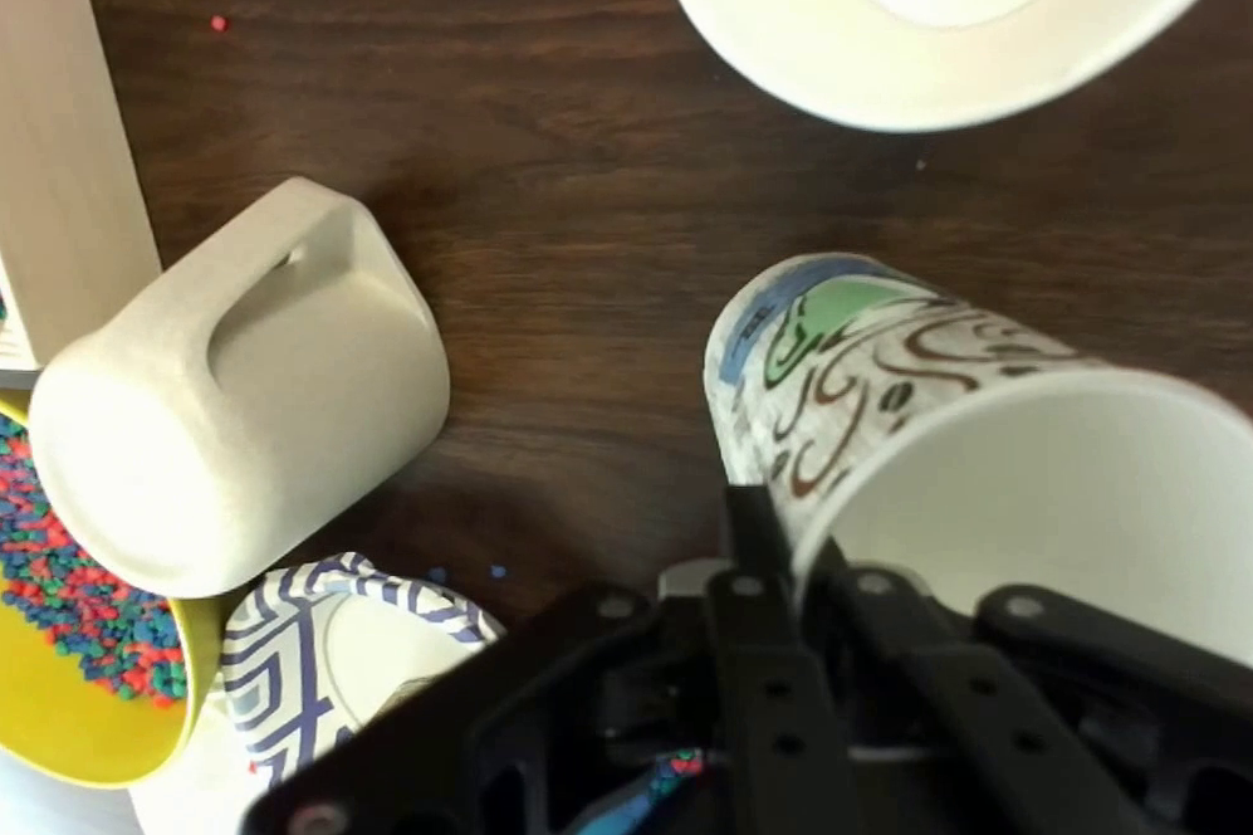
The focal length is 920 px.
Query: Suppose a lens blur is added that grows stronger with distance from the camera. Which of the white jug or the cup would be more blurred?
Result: the white jug
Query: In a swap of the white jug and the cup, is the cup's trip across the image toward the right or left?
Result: left
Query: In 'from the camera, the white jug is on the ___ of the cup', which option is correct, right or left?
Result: left
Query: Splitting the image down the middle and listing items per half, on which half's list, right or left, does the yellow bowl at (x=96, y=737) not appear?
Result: right
